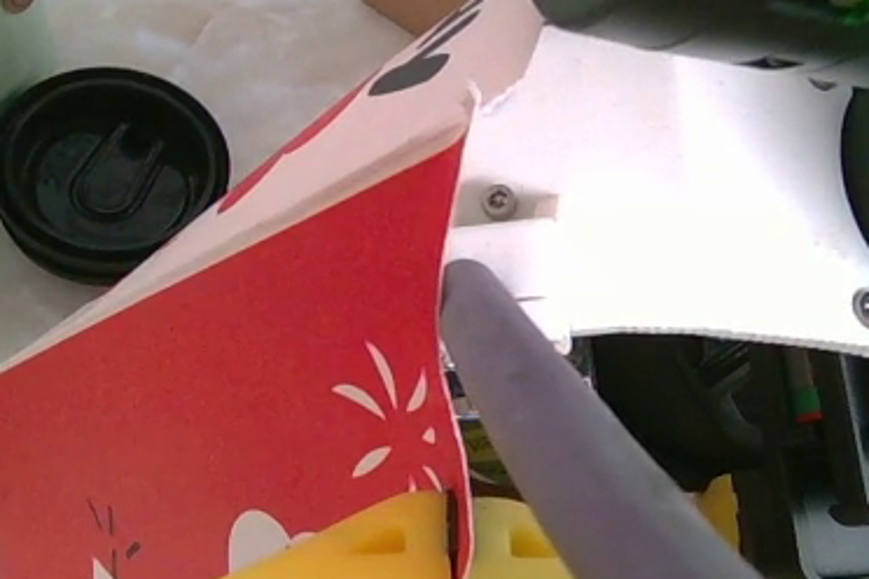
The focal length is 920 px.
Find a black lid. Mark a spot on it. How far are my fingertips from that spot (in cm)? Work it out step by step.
Where the fingertips would meet: pixel (461, 546), depth ≈ 9.4 cm
Black lid: pixel (103, 162), depth ≈ 37.5 cm
Forward = object depth - fingertip depth = 37.5 - 9.4 = 28.1 cm
Right of the fingertips ≈ -14.4 cm
Down from the fingertips ≈ -5.4 cm
Straight-line distance = √(forward² + right² + down²) = √(28.1² + (-14.4)² + (-5.4)²) = 32.0 cm
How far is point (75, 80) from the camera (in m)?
0.37
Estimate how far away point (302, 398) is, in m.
0.12
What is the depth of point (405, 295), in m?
0.10
